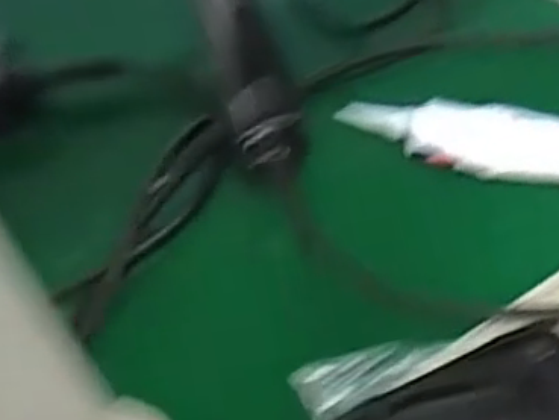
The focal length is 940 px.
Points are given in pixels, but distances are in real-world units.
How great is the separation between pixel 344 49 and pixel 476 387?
22.7cm

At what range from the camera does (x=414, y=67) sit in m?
0.52

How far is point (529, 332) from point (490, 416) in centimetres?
4.2

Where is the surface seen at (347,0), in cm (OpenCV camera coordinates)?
(4.0, -11.9, 54.0)

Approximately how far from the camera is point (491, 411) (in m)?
0.36

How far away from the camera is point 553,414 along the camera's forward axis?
35.4 centimetres

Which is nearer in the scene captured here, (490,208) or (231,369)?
(231,369)

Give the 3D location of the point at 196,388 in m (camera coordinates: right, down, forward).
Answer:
(-0.039, 0.085, 0.448)

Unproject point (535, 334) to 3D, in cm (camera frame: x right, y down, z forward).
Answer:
(10.5, 5.1, 37.5)

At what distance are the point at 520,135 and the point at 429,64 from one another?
3.50 inches

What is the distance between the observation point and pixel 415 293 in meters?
0.50

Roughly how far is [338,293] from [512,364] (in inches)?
5.54

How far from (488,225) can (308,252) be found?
10.3 centimetres

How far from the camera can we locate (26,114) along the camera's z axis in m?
0.51

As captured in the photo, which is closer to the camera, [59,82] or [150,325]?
[150,325]

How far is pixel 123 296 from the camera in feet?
1.43

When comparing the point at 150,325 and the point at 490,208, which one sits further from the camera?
the point at 490,208

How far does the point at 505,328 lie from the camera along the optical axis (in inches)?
15.04

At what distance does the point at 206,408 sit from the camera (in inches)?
17.66

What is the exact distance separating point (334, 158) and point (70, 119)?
0.14 metres

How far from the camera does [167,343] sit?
44.5cm
